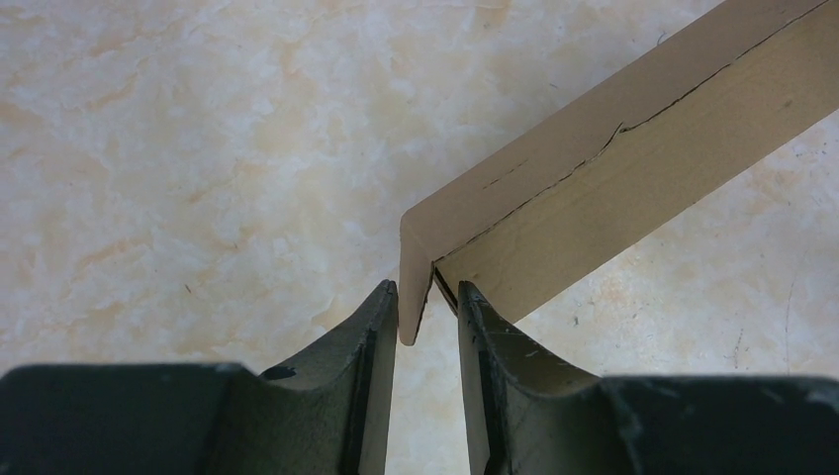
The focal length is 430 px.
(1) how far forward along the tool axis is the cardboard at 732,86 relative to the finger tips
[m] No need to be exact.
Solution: 0.08
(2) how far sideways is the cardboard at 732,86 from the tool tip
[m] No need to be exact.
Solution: right: 0.13
